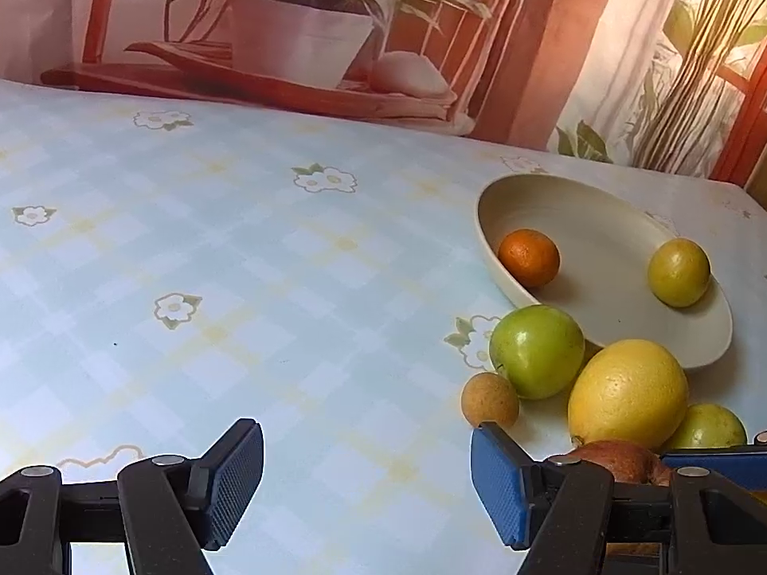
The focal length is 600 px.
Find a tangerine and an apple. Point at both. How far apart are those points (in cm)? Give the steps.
Tangerine: at (528, 254), depth ≈ 33.9 cm
Apple: at (537, 344), depth ≈ 26.7 cm
Gap in the image plane ≈ 4.9 cm
Depth gap = 33.9 - 26.7 = 7.2 cm
Total distance = sqrt(gap in the image plane^2 + depth gap^2) = sqrt(4.9^2 + 7.2^2) = 8.7 cm
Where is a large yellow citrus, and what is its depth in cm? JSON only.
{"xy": [630, 394], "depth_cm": 24.6}
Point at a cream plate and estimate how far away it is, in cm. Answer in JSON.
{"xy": [604, 236], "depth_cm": 42.9}
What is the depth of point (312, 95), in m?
0.580
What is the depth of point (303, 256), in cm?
33.4
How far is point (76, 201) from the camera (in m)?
0.322
